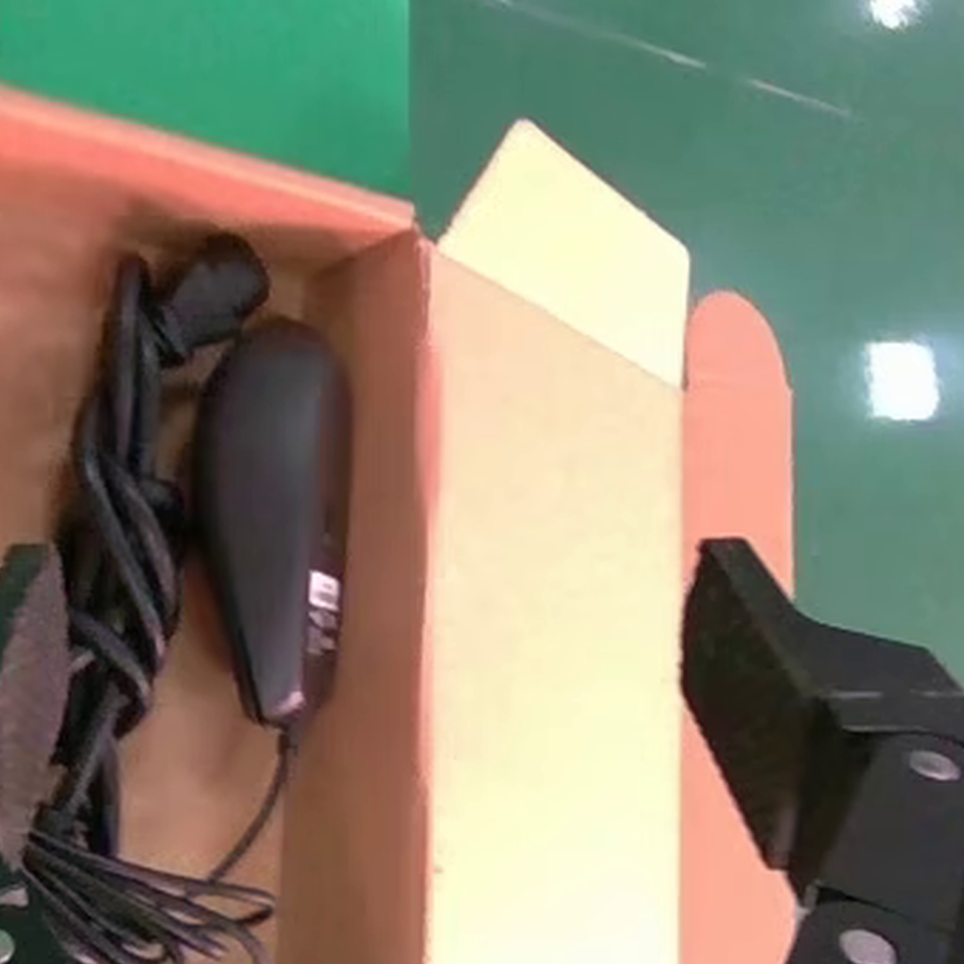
depth from camera for the mouse
Measure in inches. Round it. Answer: Close to 12 inches.
teleop here, will the mouse fit between the pads at 0.78 inches open? Answer: no
What does the mouse measure lengthwise, in inches? Round it. Answer: Maybe 4 inches.
